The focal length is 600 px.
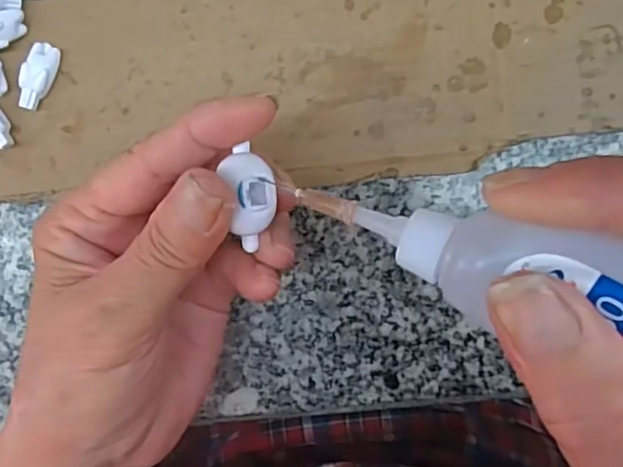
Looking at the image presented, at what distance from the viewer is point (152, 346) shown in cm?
17.6

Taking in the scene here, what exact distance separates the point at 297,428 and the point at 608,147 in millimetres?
185

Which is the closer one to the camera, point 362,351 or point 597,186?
point 597,186

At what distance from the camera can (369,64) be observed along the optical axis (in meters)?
0.25

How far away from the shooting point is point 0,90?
0.776 feet

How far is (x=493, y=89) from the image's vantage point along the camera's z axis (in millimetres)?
251

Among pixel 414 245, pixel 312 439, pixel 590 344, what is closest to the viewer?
pixel 590 344

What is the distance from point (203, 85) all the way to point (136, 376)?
0.13 metres

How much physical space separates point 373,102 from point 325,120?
2.1 centimetres

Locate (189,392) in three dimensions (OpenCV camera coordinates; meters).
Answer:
(-0.043, 0.055, 0.209)

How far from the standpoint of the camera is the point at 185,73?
247 mm

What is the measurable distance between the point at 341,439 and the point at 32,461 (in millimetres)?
149

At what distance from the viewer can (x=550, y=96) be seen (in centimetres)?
25.3

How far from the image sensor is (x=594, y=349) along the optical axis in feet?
0.41

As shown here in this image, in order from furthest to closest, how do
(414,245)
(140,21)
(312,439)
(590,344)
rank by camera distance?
(312,439)
(140,21)
(414,245)
(590,344)

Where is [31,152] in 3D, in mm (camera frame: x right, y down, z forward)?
(-122, -35, 247)

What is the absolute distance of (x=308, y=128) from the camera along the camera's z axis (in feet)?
0.82

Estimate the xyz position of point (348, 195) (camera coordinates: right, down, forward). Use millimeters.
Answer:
(15, -17, 256)

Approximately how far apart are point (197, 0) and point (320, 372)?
16.7cm

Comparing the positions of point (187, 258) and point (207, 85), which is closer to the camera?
point (187, 258)

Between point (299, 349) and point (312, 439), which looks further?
point (312, 439)

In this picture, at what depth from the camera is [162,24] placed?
24.5 centimetres

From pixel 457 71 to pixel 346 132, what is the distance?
52 millimetres
